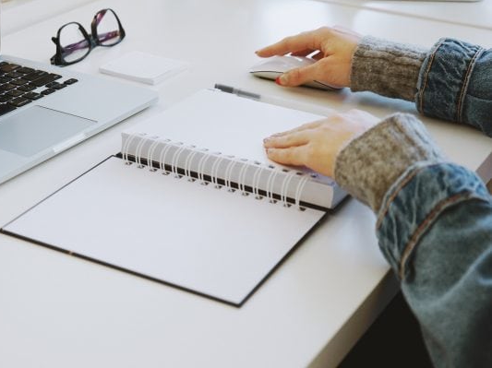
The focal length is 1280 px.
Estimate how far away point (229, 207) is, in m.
1.06
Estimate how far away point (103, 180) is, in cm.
110.1
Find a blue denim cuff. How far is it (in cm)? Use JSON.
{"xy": [421, 207], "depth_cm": 95.7}
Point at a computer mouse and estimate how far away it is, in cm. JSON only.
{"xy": [284, 66], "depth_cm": 131.0}
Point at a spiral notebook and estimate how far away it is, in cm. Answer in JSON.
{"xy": [188, 200], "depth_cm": 106.7}
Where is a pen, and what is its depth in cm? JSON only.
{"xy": [276, 100], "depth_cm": 122.7}
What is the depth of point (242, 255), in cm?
99.3
